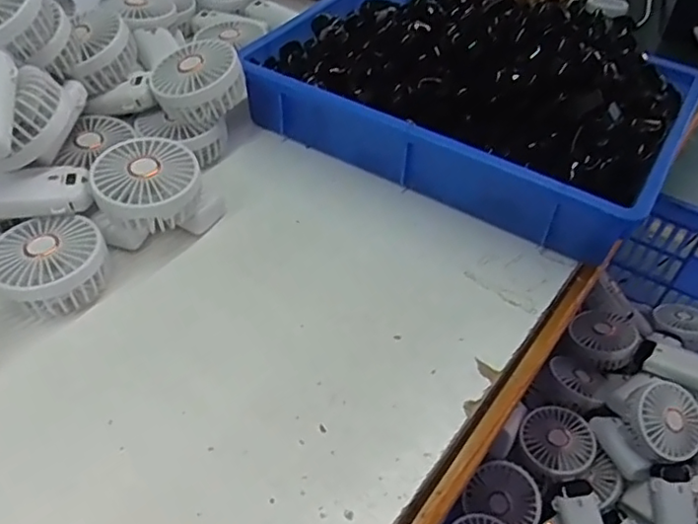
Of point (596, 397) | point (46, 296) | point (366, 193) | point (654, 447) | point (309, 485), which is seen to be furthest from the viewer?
point (596, 397)

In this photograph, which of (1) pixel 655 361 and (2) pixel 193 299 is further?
(1) pixel 655 361

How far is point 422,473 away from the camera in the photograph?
42.4 cm

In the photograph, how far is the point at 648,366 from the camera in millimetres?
823

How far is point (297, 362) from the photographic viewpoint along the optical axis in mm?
484

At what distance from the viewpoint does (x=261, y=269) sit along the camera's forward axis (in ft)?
1.867

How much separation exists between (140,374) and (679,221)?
0.847 m

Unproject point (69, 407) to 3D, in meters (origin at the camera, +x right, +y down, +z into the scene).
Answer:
(-0.203, 0.105, 0.456)

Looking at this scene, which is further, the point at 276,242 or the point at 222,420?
the point at 276,242

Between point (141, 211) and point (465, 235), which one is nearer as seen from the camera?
point (141, 211)

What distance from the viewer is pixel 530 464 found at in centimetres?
74.0

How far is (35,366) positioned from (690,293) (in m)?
0.950

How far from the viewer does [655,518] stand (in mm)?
718

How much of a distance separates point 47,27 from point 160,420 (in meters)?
0.339

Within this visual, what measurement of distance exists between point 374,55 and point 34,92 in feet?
1.068

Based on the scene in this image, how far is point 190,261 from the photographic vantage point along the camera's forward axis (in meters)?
0.564

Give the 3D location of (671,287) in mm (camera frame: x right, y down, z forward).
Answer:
(523, 42, 998)

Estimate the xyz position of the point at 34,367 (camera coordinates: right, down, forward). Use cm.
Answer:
(-23.5, 7.9, 46.9)

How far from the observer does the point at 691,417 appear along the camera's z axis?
2.392 feet

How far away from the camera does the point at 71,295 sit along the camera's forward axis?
0.496 m

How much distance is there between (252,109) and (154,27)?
0.499 ft

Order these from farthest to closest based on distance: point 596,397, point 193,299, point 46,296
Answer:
point 596,397 > point 193,299 > point 46,296

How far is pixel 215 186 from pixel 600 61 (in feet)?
1.270
